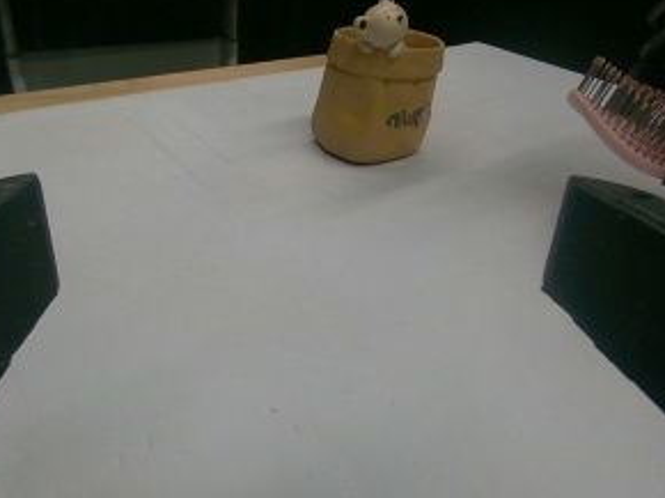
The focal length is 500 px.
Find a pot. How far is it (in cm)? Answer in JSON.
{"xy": [377, 92], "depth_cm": 31.8}
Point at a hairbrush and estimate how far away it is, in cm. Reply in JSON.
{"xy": [661, 120], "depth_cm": 26.7}
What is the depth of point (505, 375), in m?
0.195
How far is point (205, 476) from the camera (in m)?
0.153
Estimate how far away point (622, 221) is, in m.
0.074
